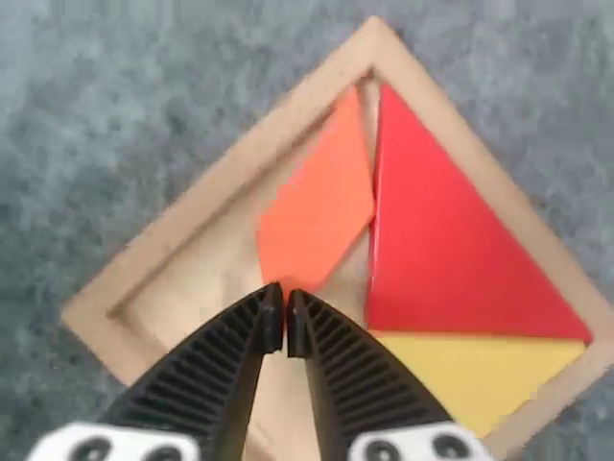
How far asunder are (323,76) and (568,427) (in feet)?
0.466

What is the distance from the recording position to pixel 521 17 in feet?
0.426

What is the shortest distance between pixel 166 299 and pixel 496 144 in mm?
111

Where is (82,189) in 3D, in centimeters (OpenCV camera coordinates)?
(-6.4, -1.0, 12.8)

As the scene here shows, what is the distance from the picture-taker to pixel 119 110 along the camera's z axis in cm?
12.7

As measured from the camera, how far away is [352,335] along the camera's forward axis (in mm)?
102

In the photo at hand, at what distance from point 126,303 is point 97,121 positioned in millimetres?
54

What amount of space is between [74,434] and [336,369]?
0.050 m

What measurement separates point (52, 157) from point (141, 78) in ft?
0.113

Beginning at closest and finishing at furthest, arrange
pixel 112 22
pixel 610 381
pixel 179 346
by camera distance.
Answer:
pixel 179 346, pixel 112 22, pixel 610 381

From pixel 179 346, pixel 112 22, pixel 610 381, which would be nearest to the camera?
pixel 179 346

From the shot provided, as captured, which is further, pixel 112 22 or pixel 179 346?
pixel 112 22

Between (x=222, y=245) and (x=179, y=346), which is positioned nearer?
(x=179, y=346)

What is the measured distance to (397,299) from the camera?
128 millimetres

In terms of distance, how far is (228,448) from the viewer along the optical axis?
8.5cm

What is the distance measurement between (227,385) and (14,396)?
88 mm

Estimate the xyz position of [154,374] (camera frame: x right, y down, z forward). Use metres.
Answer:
(-0.031, 0.031, 0.091)

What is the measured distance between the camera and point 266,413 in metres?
0.140

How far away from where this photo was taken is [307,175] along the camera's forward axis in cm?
12.4

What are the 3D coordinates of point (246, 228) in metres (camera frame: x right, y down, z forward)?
(-0.017, 0.001, 0.132)

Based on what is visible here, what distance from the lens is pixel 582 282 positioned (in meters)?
0.130

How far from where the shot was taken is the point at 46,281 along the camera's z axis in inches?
5.15
